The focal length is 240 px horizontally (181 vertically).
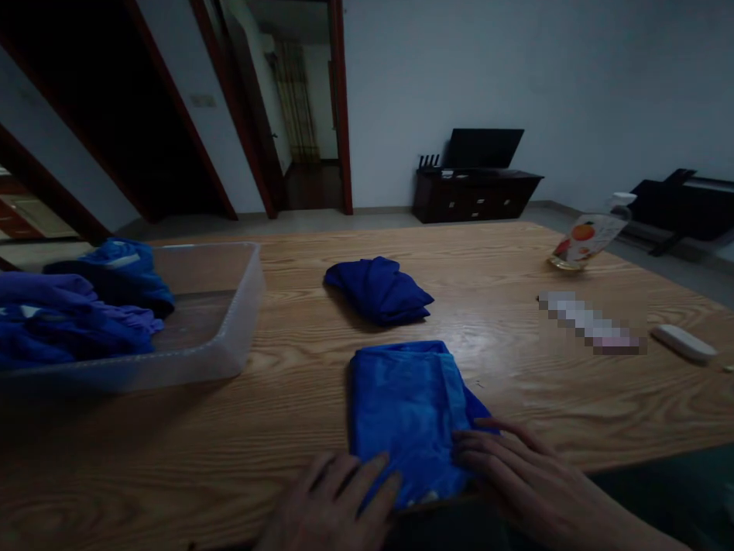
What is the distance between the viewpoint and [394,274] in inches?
19.29

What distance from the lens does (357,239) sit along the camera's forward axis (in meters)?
0.774

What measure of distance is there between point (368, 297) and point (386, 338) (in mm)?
100

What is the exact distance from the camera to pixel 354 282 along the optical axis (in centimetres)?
47.1

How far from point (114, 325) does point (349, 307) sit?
367 millimetres

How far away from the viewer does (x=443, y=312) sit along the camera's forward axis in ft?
1.555

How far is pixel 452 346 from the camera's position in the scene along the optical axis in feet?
1.318

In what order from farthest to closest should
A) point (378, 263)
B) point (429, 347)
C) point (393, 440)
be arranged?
point (378, 263) > point (429, 347) > point (393, 440)

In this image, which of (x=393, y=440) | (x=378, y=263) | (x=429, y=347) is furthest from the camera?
(x=378, y=263)

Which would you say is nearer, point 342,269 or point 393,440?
point 393,440

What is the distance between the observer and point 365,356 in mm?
337

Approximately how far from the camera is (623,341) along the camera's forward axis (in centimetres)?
42.0

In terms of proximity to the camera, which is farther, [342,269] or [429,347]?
[342,269]

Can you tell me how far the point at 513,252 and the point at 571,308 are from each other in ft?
0.890

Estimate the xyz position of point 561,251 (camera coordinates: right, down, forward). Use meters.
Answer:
(0.497, -0.081, 0.600)

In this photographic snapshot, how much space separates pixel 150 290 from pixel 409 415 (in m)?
0.538

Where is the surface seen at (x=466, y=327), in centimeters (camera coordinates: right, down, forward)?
(18.5, 12.7, 44.0)

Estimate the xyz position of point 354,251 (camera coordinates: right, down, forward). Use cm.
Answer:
(-3.7, -9.2, 69.7)

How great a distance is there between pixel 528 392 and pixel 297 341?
362 millimetres

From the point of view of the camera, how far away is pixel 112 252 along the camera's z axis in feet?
1.292

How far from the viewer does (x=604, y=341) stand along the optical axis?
0.437 m

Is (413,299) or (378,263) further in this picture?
(378,263)

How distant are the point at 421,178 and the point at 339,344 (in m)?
2.432
